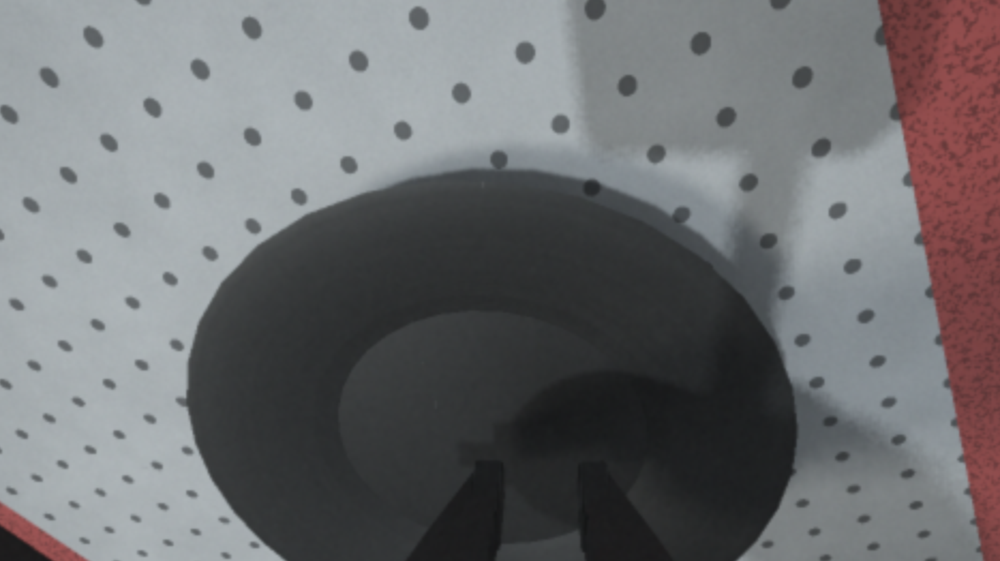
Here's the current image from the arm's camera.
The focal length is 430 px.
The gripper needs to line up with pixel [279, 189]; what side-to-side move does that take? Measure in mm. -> Left by 71 mm
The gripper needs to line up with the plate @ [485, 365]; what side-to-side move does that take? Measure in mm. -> Left by 18 mm
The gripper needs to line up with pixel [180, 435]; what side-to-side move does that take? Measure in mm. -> Left by 133 mm
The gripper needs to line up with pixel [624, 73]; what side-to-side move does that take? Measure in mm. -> Right by 18 mm
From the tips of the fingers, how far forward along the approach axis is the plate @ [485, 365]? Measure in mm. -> Approx. 12 mm
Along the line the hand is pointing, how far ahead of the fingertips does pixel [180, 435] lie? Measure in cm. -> Approx. 2.0 cm
